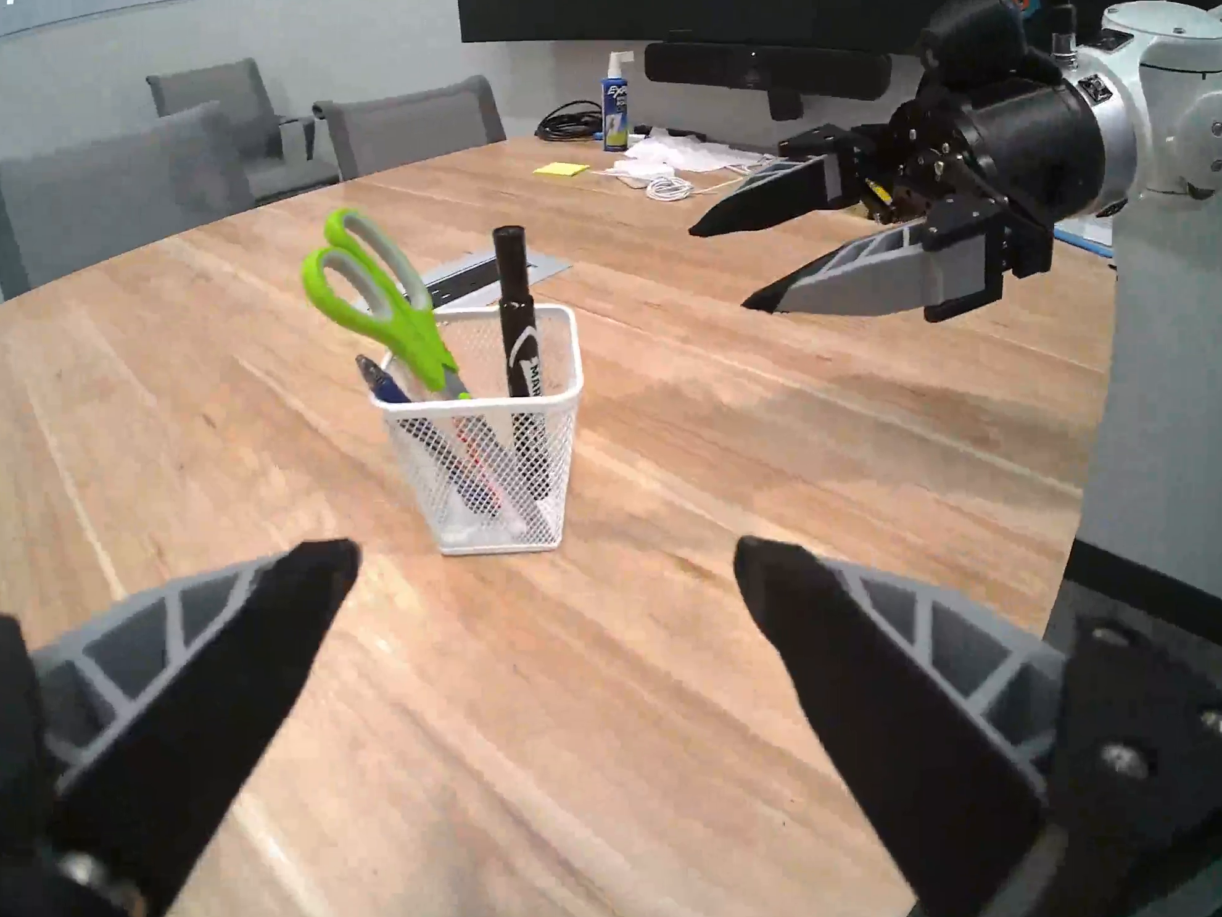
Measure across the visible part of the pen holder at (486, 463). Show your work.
Physical size ≈ 13.6 cm
Edges: (472, 308), (485, 553)
Size in the image = √((485 - 472)² + (553 - 308)²) = 245 px
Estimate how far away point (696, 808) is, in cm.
21.5
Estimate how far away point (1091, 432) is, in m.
0.390
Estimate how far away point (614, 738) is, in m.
0.241
